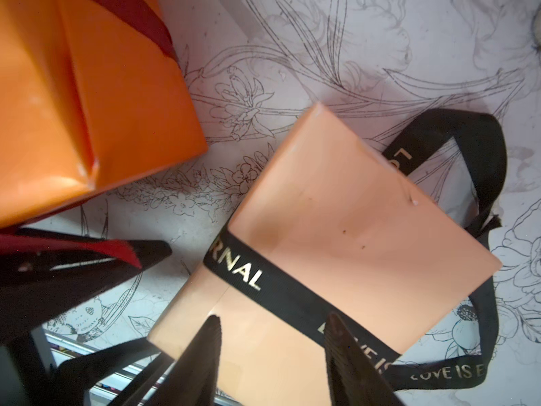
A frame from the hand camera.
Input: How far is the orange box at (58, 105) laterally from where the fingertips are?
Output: Left: 5.9 centimeters.
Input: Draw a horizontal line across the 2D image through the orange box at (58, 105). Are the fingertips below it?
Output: Yes.
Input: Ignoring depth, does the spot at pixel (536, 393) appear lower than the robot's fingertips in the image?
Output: Yes.
